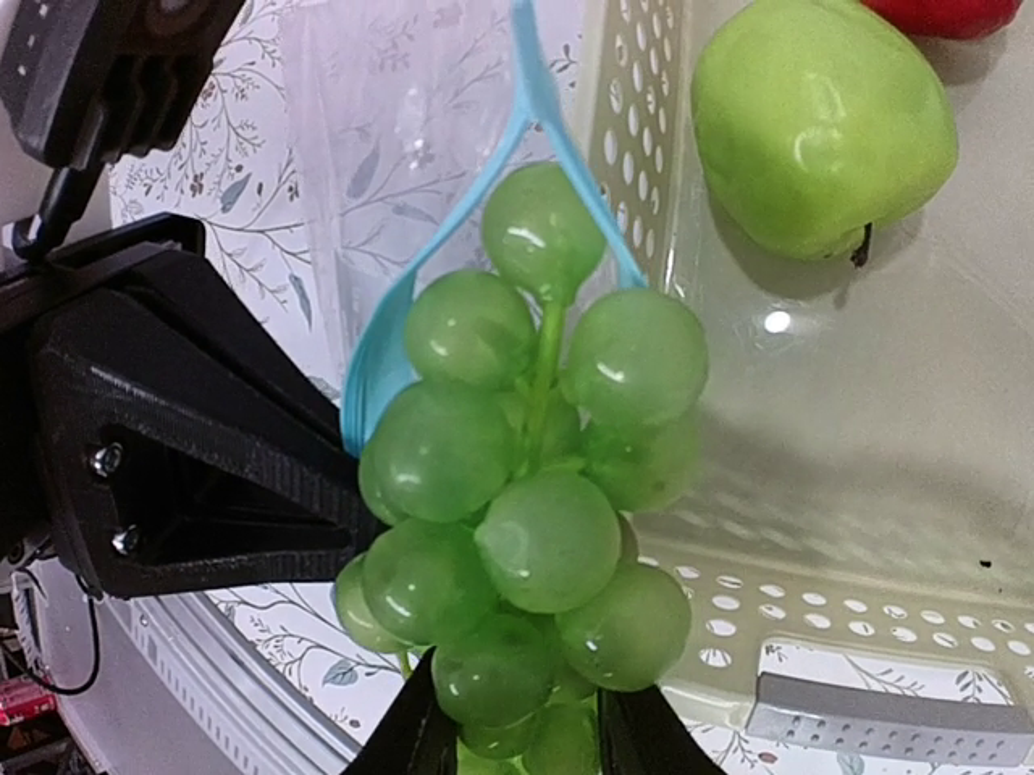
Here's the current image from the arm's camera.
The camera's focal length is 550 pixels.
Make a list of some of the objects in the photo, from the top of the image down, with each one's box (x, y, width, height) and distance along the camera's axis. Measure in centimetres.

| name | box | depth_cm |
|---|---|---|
| green apple | [691, 0, 267, 265] | 10.4 |
| white plastic basket | [578, 0, 456, 767] | 16.3 |

